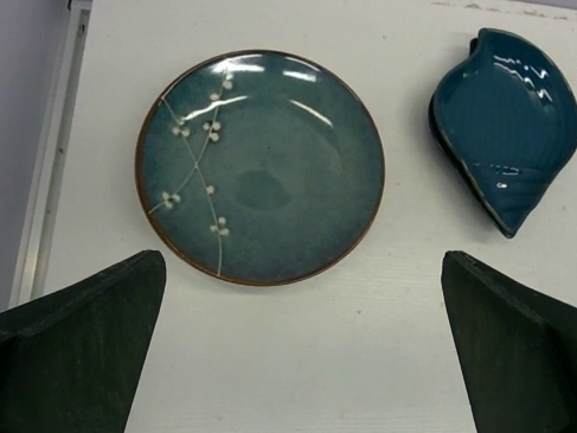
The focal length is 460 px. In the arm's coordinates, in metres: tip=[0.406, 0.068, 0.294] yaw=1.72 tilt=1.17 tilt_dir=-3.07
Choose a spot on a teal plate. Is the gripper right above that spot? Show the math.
Teal plate: pixel (260, 166)
Spot straight below the gripper: (260, 312)
Error right in the image: about -0.005 m
Error up in the image: about 0.128 m
Image right, in the arm's axes = (cos(yaw), sin(yaw)) = (cos(1.72), sin(1.72)) = (-0.149, 0.989)
Image up, in the arm's axes = (-sin(yaw), cos(yaw)) = (-0.989, -0.149)
Move = error right * image right + error up * image up = -0.005 * (-0.149, 0.989) + 0.128 * (-0.989, -0.149) = (-0.126, -0.024) m
Target = tip + move = (0.406, 0.068) + (-0.126, -0.024) = (0.280, 0.044) m
Length of the move = sqrt((-0.126)^2 + (-0.024)^2) = 0.128 m
Lined up (within 0.02 m)? 0.128 >= 0.02, so no
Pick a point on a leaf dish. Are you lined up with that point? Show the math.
Leaf dish: pixel (508, 128)
Spot straight below the gripper: (260, 312)
Error right in the image: about 0.245 m
Error up in the image: about 0.181 m
Image right, in the arm's axes = (cos(yaw), sin(yaw)) = (cos(1.72), sin(1.72)) = (-0.149, 0.989)
Image up, in the arm's axes = (-sin(yaw), cos(yaw)) = (-0.989, -0.149)
Move = error right * image right + error up * image up = 0.245 * (-0.149, 0.989) + 0.181 * (-0.989, -0.149) = (-0.216, 0.215) m
Target = tip + move = (0.406, 0.068) + (-0.216, 0.215) = (0.190, 0.283) m
Length of the move = sqrt((-0.216)^2 + 0.215^2) = 0.305 m
Lined up (within 0.02 m)? 0.305 >= 0.02, so no
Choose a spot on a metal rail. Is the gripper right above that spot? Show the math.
Metal rail: pixel (50, 145)
Spot straight below the gripper: (260, 312)
Error right in the image: about -0.202 m
Error up in the image: about 0.153 m
Image right, in the arm's axes = (cos(yaw), sin(yaw)) = (cos(1.72), sin(1.72)) = (-0.149, 0.989)
Image up, in the arm's axes = (-sin(yaw), cos(yaw)) = (-0.989, -0.149)
Move = error right * image right + error up * image up = -0.202 * (-0.149, 0.989) + 0.153 * (-0.989, -0.149) = (-0.121, -0.223) m
Target = tip + move = (0.406, 0.068) + (-0.121, -0.223) = (0.285, -0.155) m
Length of the move = sqrt((-0.121)^2 + (-0.223)^2) = 0.254 m
Lined up (within 0.02 m)? 0.254 >= 0.02, so no
